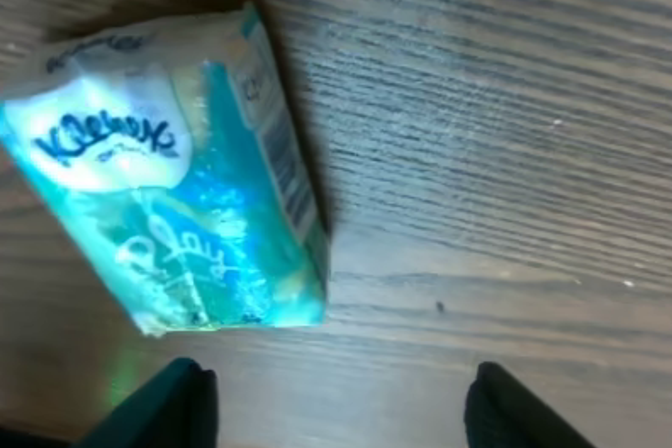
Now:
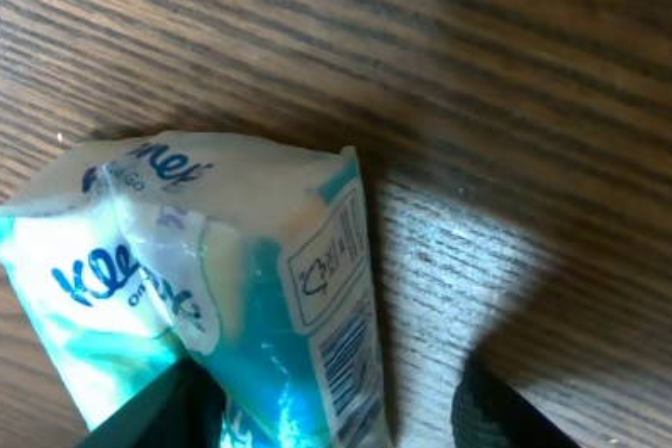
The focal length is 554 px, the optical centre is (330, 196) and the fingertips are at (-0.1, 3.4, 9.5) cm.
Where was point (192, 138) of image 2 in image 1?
[130, 27]
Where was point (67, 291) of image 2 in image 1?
[50, 155]
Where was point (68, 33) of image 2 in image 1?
out of view
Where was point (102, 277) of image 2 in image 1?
[75, 137]
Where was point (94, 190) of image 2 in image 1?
[59, 71]
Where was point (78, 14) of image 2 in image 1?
out of view
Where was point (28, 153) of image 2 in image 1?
out of view
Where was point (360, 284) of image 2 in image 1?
[280, 100]
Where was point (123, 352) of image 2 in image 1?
[100, 210]
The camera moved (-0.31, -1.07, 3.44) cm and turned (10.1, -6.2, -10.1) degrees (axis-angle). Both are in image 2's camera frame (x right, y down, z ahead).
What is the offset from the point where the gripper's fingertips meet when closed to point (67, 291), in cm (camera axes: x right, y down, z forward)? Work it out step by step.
Same point in image 1: (50, 155)
Lens distortion: small
Without the rotation = (50, 155) rotated by (-10.1, 6.2, 10.1) degrees = (125, 211)
Parallax in y = 211 - 291 = -80 px
Pixels from centre = 211 - 196 = 15 px
Depth = (focal length * move down - pixels from centre * move ahead) / parallax = (554 * (-1.07) - 15 * 3.44) / (-80) = (-592.78 - 51.6) / (-80) = -644.38 / (-80) = 8.1 cm
Right of the camera = (x - centre x) * depth / focal length = (67 - 330) * 8.1 / 554 = -3.8 cm
Down from the camera = (y - centre y) * depth / focal length = (291 - 196) * 8.1 / 554 = 1.4 cm
Offset = (right, down, depth) - fingertips = (-3.8, 1.4, 8.1) - (-0.1, 3.4, 9.5) = (-3.7, -2.0, -1.4) cm
Between the fingers? no
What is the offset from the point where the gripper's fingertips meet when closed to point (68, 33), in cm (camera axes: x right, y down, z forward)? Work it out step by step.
Same point in image 1: out of view, so can't triangulate
Depth by eye: about 8.6 cm
Right of the camera = (x - centre x) * depth / focal length = (68 - 330) * 8.6 / 554 = -4.1 cm
Down from the camera = (y - centre y) * depth / focal length = (33 - 196) * 8.6 / 554 = -2.5 cm
Offset = (right, down, depth) - fingertips = (-4.1, -2.5, 8.6) - (-0.1, 3.4, 9.5) = (-4.0, -5.9, -0.9) cm
Between the fingers? no
